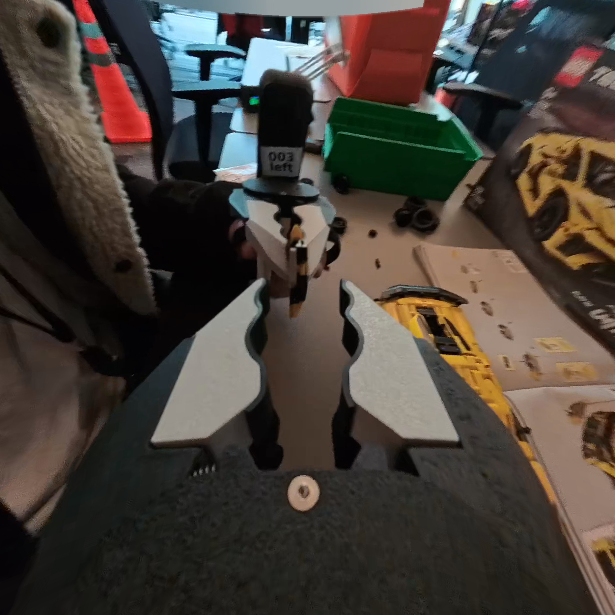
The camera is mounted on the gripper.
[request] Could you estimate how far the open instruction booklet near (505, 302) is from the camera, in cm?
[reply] Its depth is about 40.7cm.
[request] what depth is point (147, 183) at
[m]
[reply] Roughly 0.327m.
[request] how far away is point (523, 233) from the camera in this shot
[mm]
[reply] It's roughly 475mm from the lens.
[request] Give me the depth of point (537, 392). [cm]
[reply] 30.6cm, roughly.
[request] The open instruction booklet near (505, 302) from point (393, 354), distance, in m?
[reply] Estimated: 0.425m.
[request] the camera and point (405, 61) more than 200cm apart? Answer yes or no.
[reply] no
